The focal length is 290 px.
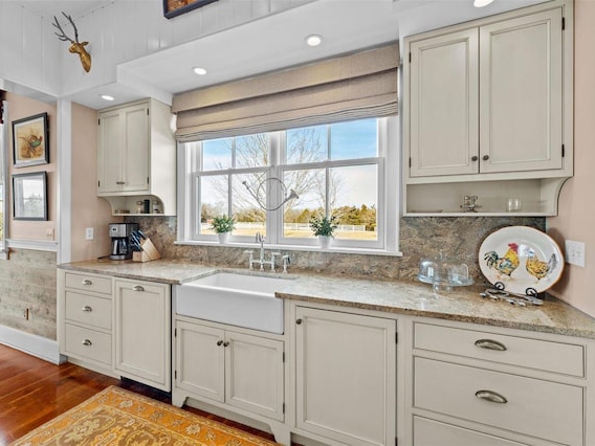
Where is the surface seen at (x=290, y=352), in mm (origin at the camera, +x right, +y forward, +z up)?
(-41, 1673, -734)

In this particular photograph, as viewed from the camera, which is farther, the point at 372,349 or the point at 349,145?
the point at 349,145

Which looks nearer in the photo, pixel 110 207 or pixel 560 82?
pixel 560 82

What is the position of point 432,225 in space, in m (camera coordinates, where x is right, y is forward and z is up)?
(0.89, 1.98, -0.02)

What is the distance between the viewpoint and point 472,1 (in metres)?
1.49

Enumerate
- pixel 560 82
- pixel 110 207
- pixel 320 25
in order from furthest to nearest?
pixel 110 207 → pixel 320 25 → pixel 560 82

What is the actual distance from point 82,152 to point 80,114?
35cm

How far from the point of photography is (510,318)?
50.5 inches

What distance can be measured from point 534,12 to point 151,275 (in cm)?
273

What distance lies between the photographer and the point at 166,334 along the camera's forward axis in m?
2.02

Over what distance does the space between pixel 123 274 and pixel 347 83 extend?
216 cm

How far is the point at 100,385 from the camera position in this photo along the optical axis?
2.28 meters

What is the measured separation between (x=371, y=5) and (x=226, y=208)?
6.17 ft

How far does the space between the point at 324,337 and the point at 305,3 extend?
182 centimetres

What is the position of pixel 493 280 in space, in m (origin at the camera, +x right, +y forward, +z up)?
(1.12, 1.71, -0.33)

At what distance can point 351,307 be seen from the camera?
1538mm

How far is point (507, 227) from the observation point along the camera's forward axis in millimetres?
1711

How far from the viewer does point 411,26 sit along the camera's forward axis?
66.4 inches

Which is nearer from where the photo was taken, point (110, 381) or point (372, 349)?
point (372, 349)

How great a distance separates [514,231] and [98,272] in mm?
2899

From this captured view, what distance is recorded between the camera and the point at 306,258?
2.34m

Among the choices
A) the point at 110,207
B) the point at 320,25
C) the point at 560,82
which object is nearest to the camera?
the point at 560,82

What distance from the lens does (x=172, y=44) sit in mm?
1998
